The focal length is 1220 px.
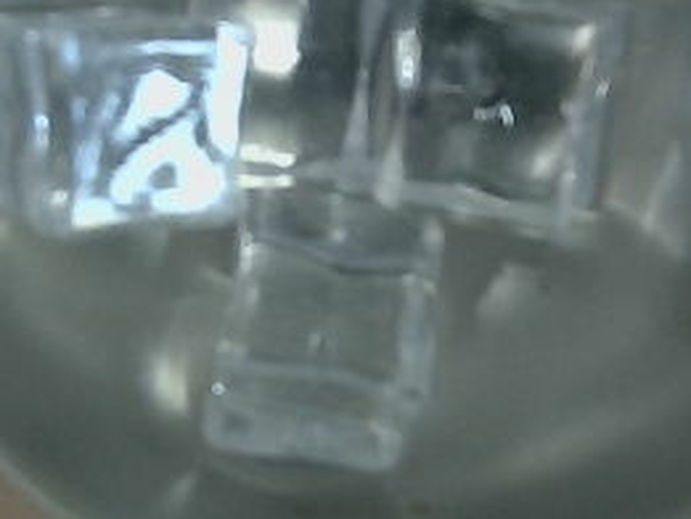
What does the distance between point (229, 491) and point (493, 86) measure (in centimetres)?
4.1

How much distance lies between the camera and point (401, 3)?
4.03 inches

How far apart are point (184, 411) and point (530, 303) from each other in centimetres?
3.2

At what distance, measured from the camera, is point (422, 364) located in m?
0.10

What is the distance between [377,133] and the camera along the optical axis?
104 mm

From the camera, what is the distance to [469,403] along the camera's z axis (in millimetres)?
104

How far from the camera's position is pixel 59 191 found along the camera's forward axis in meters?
0.11

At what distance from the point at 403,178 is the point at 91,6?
0.101ft

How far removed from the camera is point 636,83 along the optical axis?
12.0 centimetres

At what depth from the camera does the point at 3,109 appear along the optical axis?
0.10m

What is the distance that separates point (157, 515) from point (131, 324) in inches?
0.80

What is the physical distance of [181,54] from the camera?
10.2cm

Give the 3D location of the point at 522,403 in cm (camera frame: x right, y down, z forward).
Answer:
(1.5, 1.2, 10.5)

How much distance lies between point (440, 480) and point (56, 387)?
33 millimetres

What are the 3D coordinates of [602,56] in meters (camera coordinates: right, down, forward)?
(0.023, -0.018, 0.112)

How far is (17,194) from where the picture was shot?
106mm

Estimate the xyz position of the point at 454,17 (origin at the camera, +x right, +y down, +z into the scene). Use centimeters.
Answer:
(0.9, -2.0, 10.4)

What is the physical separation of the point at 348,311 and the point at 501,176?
20mm
